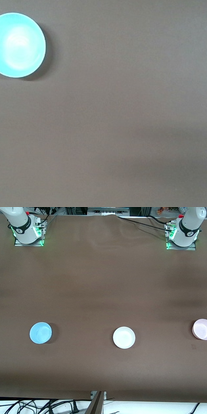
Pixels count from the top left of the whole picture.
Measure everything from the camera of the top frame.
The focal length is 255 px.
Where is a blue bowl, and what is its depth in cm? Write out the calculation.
Pixel: (13, 45)
Opposite edges: (14, 12), (14, 77)
Size in pixels = 77 − 12 = 65 px
Physical size ≈ 12.3 cm
Depth = focal length × physical size ÷ size in pixels = 255 × 12.3 ÷ 65 = 48.3 cm
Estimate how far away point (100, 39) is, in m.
0.52
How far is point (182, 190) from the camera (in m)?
0.59
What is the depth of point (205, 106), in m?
0.55
